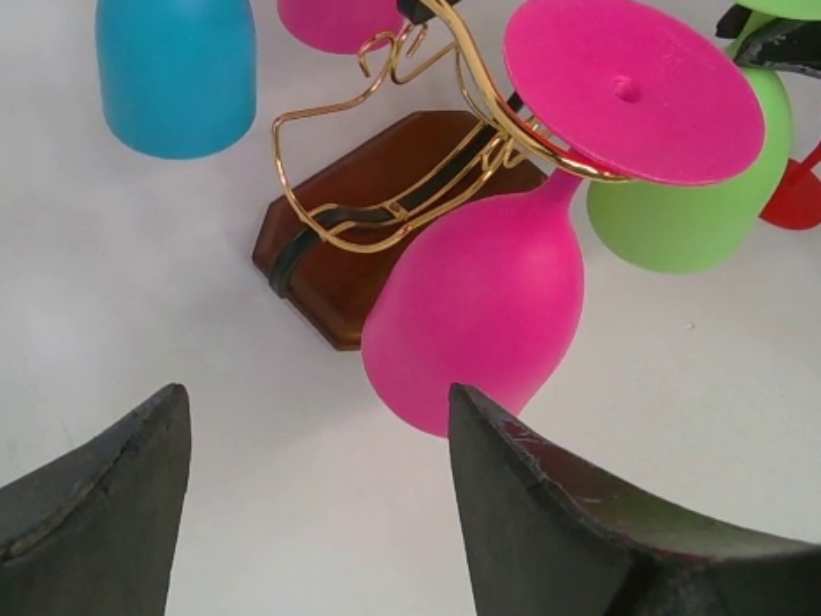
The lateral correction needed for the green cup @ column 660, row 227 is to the right.
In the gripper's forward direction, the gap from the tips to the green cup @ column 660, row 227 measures 15.8cm.
